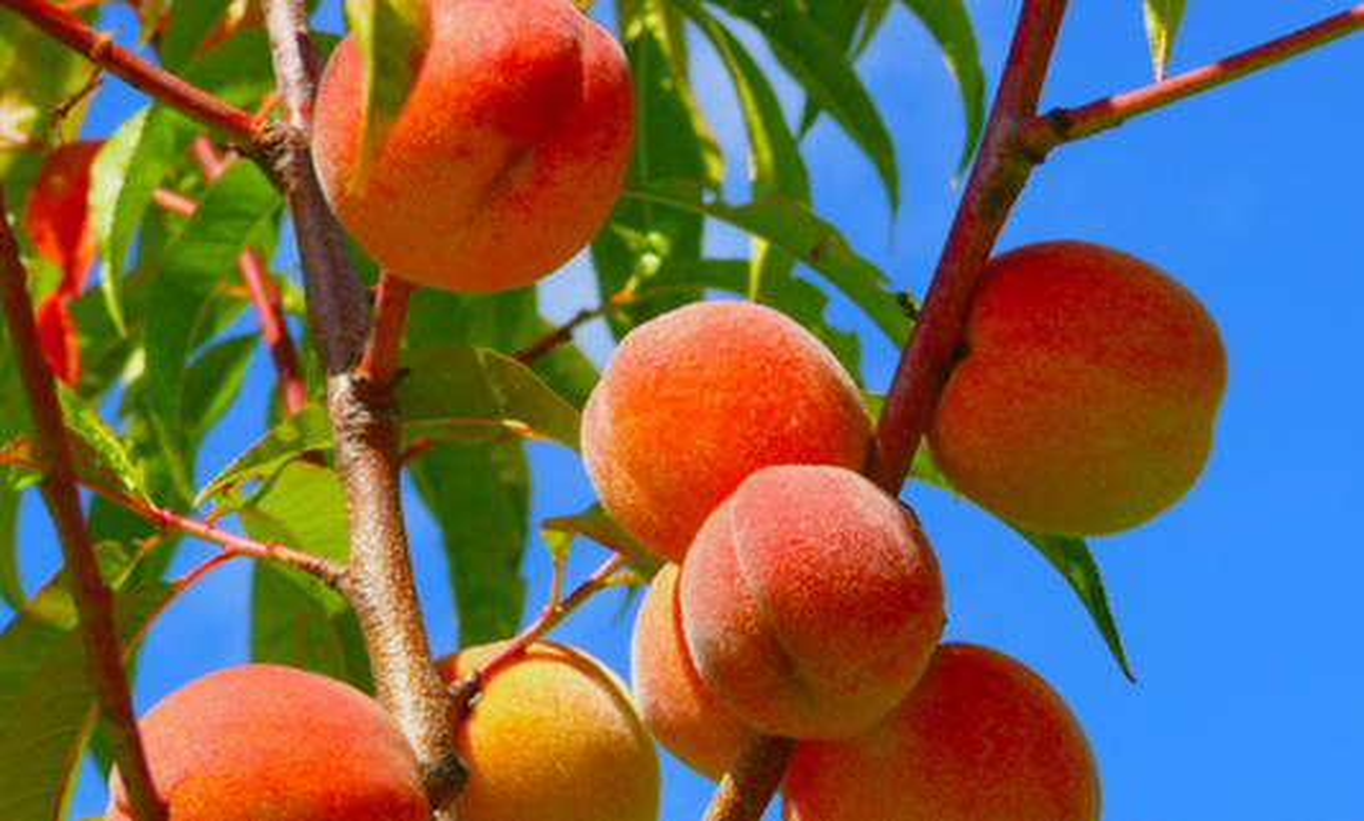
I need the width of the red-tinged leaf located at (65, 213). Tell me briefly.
Approximately 0.022m.

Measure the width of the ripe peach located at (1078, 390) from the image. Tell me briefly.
0.060m

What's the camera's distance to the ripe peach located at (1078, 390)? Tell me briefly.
Roughly 0.418m from the viewpoint.

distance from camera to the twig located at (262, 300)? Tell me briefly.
That's 0.689m.

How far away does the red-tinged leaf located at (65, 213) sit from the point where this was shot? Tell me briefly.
0.699m, roughly.

